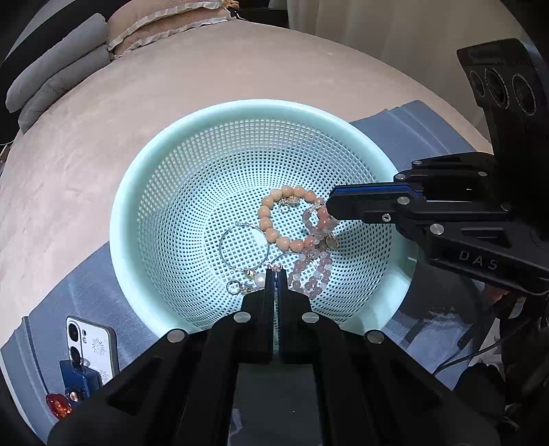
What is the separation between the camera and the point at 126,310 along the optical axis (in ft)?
0.500

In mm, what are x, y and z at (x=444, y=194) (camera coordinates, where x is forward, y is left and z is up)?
(106, -114, 20)

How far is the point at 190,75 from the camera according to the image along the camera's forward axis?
0.351m

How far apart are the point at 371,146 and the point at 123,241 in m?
0.198

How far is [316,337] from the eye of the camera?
67mm

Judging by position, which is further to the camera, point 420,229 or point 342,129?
point 342,129

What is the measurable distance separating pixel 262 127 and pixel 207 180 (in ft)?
0.250

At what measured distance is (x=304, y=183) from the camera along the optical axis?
217 mm

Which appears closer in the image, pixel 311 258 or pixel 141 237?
pixel 141 237

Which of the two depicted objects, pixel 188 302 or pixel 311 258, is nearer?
pixel 188 302

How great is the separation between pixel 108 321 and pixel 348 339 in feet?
0.694

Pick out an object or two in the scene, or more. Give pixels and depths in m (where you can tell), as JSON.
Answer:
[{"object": "pale pink bead strand", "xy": [314, 264]}, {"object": "basket", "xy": [130, 191], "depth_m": 0.119}, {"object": "peach bead bracelet", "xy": [274, 226]}, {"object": "pearl", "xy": [259, 281]}]

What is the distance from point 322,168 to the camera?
8.00 inches

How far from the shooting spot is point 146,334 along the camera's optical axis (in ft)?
0.478

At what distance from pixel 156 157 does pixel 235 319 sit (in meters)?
0.133

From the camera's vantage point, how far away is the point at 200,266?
6.82 inches

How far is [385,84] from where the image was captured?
38.9cm

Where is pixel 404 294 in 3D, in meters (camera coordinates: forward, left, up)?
(0.105, -0.079, -0.043)
